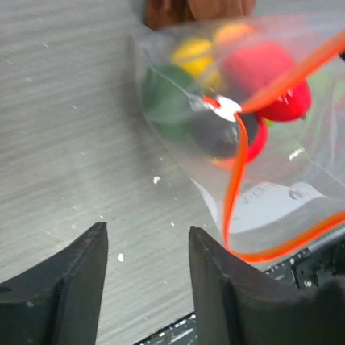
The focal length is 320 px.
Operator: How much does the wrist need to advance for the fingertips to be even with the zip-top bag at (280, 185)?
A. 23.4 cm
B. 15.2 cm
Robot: A
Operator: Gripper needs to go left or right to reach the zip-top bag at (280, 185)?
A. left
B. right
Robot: B
